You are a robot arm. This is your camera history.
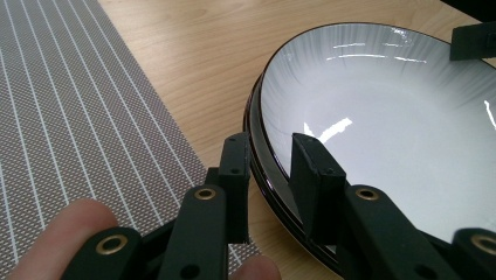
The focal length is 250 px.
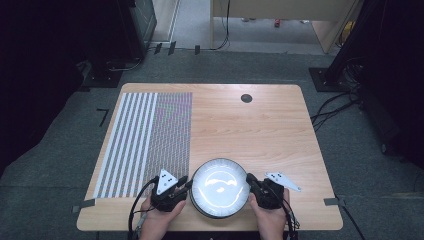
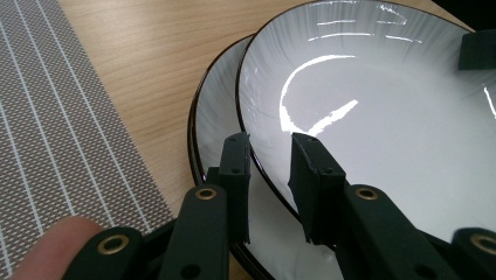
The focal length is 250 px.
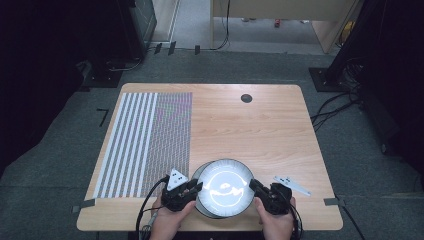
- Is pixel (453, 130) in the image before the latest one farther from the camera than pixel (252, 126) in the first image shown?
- Yes
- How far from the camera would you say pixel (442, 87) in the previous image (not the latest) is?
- 7.2in
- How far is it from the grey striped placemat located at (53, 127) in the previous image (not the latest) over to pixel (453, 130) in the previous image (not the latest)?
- 9.9in
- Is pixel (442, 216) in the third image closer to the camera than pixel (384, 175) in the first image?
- Yes
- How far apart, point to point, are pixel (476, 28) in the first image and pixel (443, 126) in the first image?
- 2.7in
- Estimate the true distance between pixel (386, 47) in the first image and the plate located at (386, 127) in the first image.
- 2.6in
